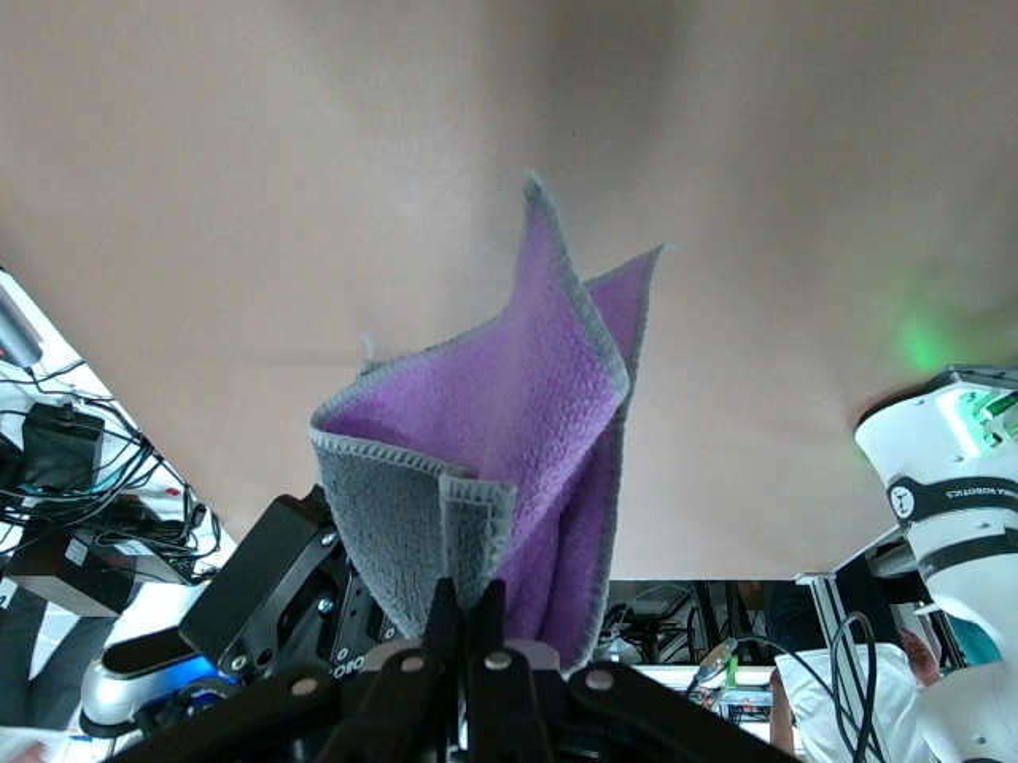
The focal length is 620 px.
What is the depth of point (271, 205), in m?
0.521
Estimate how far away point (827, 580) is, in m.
1.308
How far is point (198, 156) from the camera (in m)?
0.482
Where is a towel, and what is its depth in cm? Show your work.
Pixel: (468, 453)
Edges: (346, 389), (622, 434)
Apparent size = sqrt((622 - 346)**2 + (434 - 389)**2) = 280 px
True size ~ 8.3 cm
Distance from the camera = focal length * true size / apparent size = 620 * 8.3 / 280 = 18.4 cm
